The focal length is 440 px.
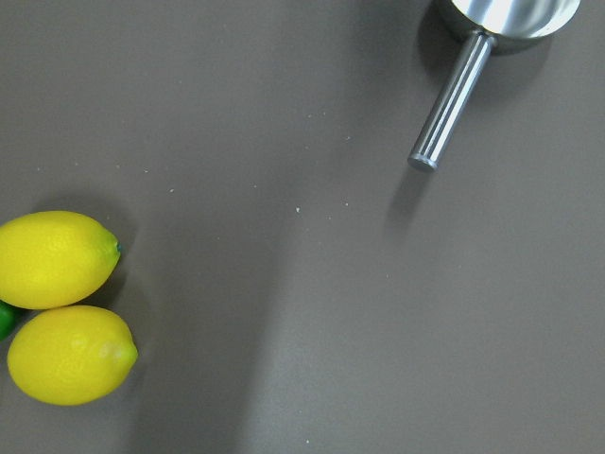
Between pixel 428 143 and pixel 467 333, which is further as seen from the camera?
pixel 467 333

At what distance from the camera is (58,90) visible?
340mm

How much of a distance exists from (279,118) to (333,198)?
2.88 inches

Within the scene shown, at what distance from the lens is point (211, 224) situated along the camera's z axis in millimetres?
336

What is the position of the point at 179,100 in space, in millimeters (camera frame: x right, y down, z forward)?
(-96, -96, 336)

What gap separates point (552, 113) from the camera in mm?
323

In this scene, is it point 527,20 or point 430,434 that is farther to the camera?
point 430,434

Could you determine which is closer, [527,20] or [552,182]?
[527,20]

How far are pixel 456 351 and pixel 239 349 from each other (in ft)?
0.537

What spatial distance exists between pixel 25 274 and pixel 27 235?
0.084ft

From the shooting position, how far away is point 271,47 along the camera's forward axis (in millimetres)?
332

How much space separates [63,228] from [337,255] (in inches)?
7.52

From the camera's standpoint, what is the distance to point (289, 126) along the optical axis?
33.2 cm

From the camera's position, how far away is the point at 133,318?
0.339 meters

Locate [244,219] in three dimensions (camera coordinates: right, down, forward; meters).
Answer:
(-0.045, -0.004, 0.335)

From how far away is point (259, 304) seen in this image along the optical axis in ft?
1.098

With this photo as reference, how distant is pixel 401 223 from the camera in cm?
32.9

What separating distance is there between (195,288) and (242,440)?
12.2cm

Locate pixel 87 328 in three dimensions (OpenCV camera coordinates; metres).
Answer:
(-0.143, 0.068, 0.288)

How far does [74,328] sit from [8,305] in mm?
67

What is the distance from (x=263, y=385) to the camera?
0.335 metres
